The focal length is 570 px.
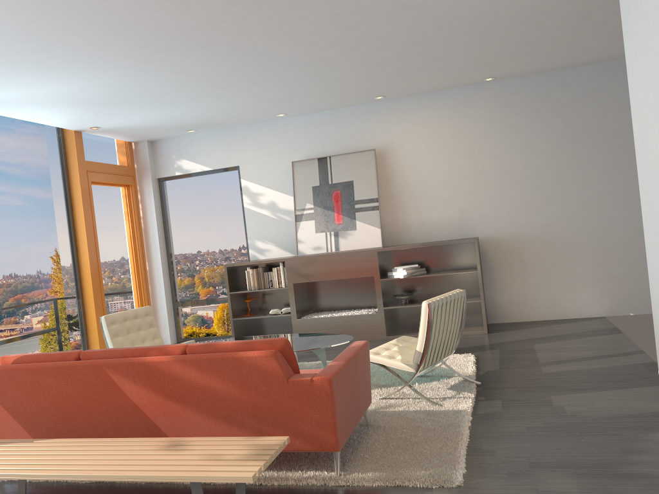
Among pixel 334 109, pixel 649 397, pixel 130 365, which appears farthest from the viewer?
pixel 334 109

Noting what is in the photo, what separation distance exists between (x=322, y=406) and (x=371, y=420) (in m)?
1.09

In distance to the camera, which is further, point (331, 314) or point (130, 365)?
point (331, 314)

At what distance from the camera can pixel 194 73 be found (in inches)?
223

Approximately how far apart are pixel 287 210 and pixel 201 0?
4.43 metres

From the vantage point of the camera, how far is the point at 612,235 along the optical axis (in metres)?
7.09

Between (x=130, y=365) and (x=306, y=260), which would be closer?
(x=130, y=365)

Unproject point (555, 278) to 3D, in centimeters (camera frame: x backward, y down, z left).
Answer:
(-730, 46, -289)

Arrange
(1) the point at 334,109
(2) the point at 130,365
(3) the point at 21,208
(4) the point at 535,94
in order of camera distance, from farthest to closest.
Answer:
(1) the point at 334,109 → (4) the point at 535,94 → (3) the point at 21,208 → (2) the point at 130,365

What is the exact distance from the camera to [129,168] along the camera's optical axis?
8585 mm

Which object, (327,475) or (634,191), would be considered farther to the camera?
(634,191)

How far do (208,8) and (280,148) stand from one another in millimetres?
4102

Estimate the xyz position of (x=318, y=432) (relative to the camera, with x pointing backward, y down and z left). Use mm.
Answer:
(-3210, 1072, 63)

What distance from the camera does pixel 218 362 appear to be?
326cm

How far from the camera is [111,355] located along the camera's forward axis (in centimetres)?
355

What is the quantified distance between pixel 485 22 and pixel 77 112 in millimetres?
4612

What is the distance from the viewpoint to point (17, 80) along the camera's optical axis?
527cm

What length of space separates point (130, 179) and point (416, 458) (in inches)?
262

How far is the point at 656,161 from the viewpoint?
3412 millimetres

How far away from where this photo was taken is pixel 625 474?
2962 millimetres

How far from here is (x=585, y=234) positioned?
7175mm

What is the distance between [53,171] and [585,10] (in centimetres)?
636

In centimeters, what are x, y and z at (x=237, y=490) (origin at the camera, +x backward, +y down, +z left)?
(-310, 135, 50)
